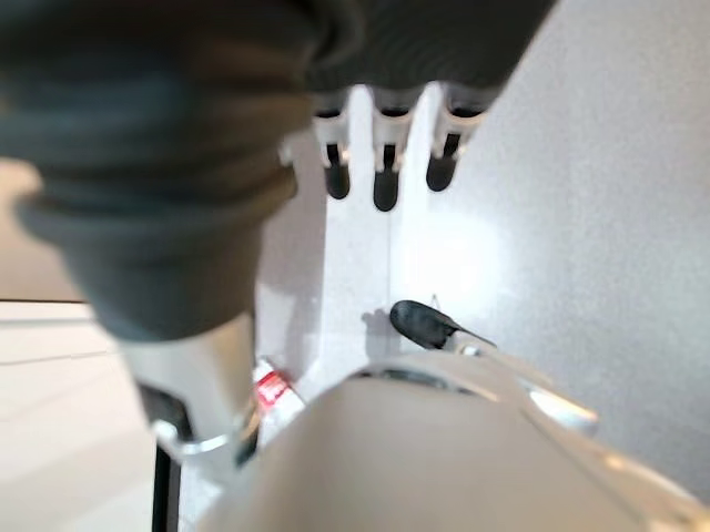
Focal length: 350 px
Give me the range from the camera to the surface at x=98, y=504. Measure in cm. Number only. 48.6
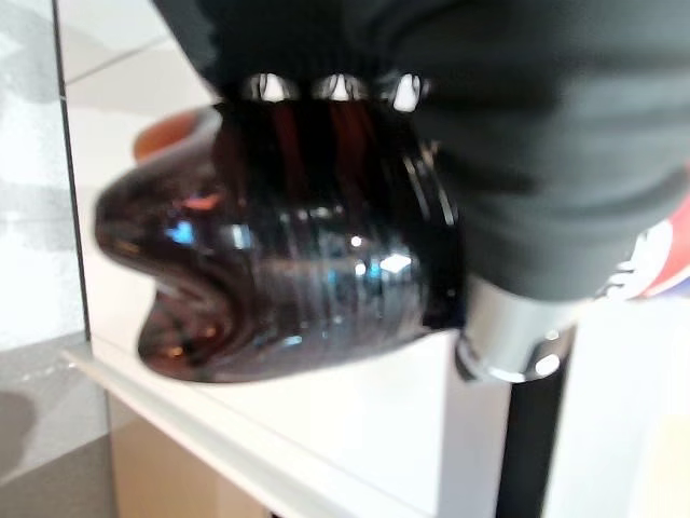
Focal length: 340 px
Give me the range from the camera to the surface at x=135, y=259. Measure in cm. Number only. 7.5
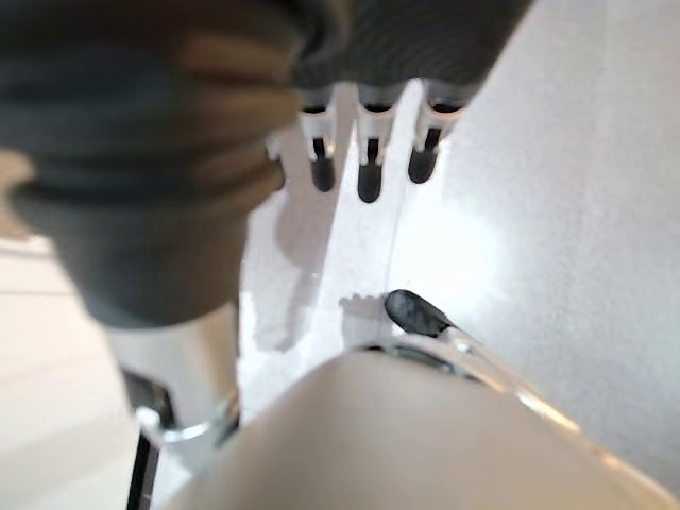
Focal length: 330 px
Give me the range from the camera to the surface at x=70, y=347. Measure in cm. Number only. 45.0
